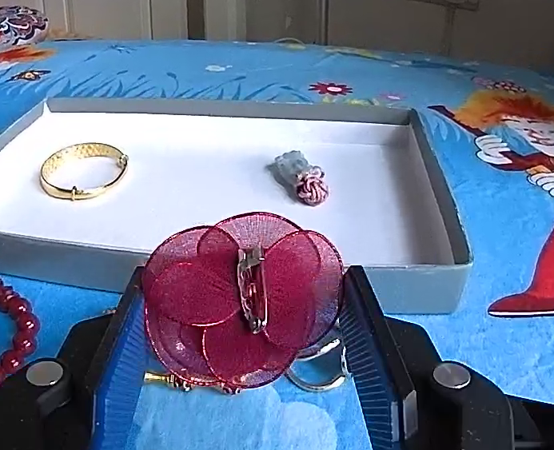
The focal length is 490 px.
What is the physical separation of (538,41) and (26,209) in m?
0.852

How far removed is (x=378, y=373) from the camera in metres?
0.086

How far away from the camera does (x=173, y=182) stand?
0.320 m

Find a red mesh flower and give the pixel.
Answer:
(231, 296)

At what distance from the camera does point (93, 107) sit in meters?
0.365

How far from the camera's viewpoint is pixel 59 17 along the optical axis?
101.9cm

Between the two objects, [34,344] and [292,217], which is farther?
[292,217]

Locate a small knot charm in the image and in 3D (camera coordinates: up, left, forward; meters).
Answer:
(300, 179), at (0.028, -0.015, 0.300)

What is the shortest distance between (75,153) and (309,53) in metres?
0.311

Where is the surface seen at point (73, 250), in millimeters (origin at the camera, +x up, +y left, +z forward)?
(-14, 96, 222)

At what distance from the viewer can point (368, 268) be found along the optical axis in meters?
0.214

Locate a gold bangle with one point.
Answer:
(85, 173)

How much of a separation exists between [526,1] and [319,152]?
0.653 metres

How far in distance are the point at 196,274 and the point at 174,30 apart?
3.104ft

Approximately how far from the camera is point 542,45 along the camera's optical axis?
0.761 meters

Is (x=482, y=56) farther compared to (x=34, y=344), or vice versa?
(x=482, y=56)

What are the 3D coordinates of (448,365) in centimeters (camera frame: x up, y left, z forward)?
(-2.6, -3.1, 8.3)

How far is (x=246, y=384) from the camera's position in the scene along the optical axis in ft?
0.372

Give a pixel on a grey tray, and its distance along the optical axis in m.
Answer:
(439, 273), 0.214 m

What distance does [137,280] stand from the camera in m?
0.115

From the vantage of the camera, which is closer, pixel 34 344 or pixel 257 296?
pixel 257 296
